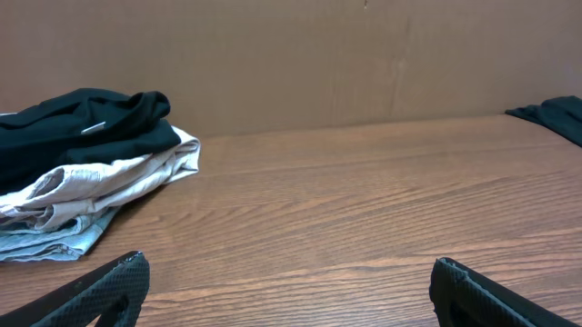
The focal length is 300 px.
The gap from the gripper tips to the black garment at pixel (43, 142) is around 0.350 m.
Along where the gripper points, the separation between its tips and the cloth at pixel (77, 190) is 0.176 m.
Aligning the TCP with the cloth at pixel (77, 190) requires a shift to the left.
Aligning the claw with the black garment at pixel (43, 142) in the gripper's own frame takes 0.267 m left and 0.045 m down.
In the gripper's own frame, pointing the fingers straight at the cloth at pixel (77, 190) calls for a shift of 0.210 m left and 0.077 m down.
